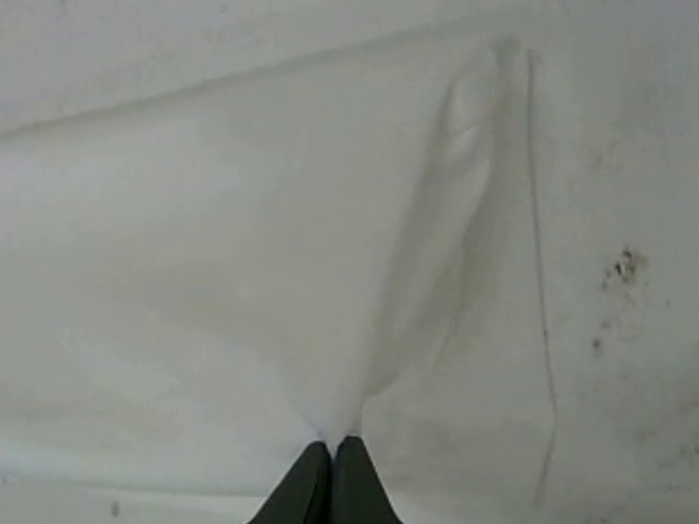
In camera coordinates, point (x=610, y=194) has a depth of 0.195 m.
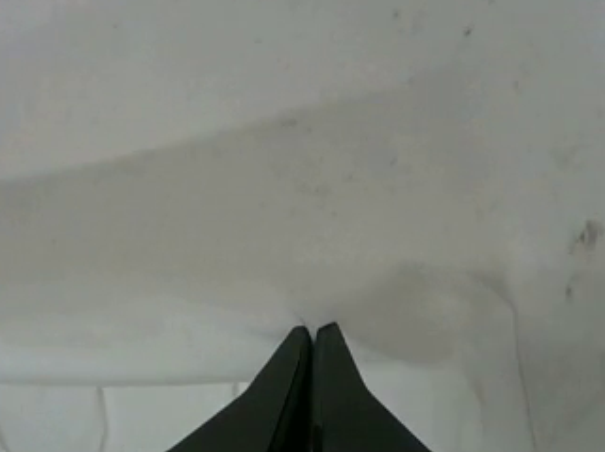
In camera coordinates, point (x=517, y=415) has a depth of 0.240 m.
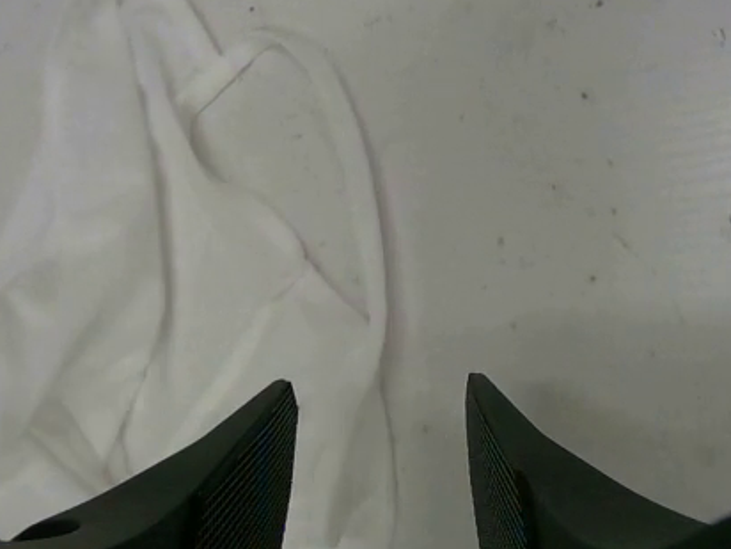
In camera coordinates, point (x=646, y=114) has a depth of 0.170 m.
